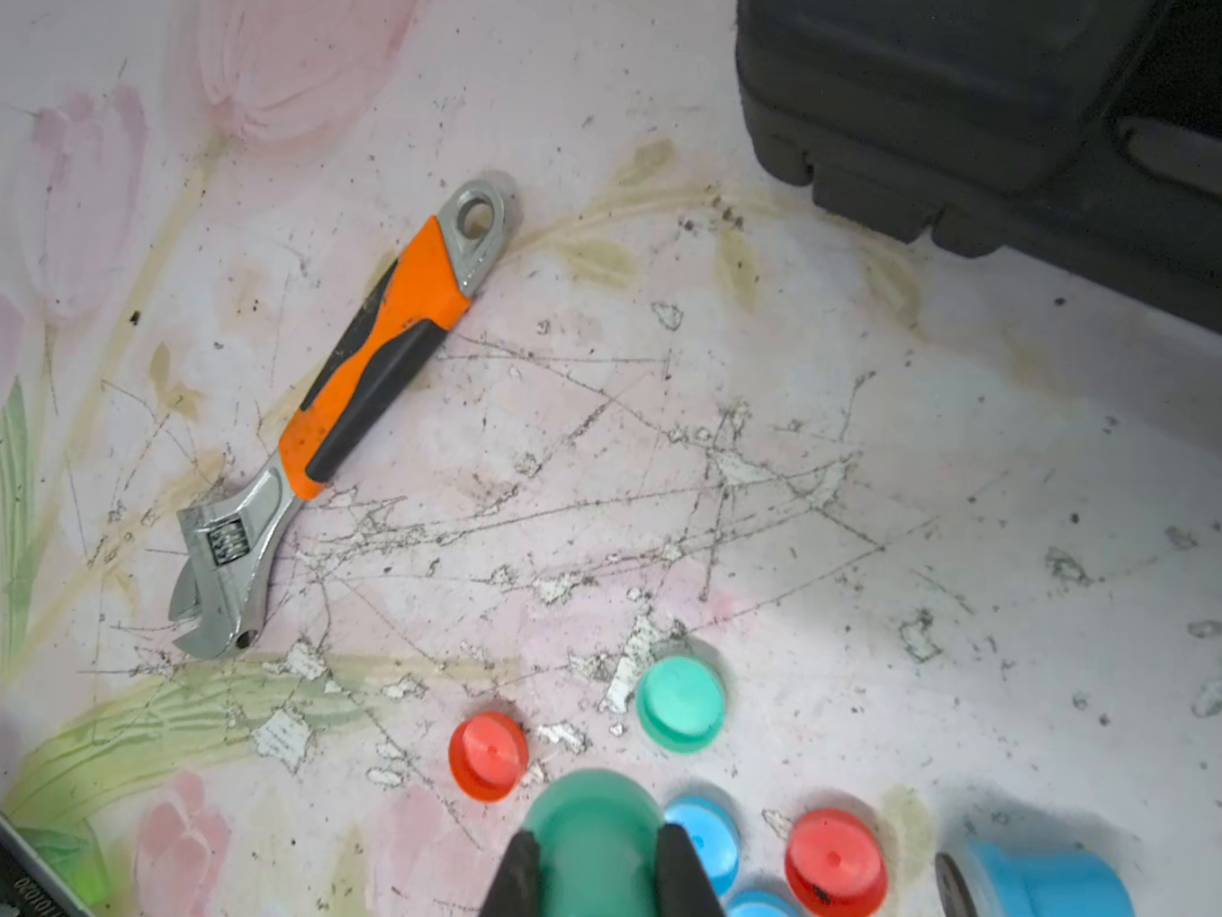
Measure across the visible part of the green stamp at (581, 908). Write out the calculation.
Real size ~ 1.5 cm
Endpoints: (539, 908), (656, 908)
Apparent size = 656 - 539 = 117 px
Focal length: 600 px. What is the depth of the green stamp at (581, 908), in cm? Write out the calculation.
Distance from the camera = focal length * real size / apparent size = 600 * 1.5 / 117 = 7.7 cm
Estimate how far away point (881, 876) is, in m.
0.164
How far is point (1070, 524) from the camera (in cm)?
15.2
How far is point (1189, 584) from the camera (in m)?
0.145
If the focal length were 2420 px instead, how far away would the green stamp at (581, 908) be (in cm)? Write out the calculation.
Distance from the camera = focal length * real size / apparent size = 2420 * 1.5 / 117 = 31.0 cm
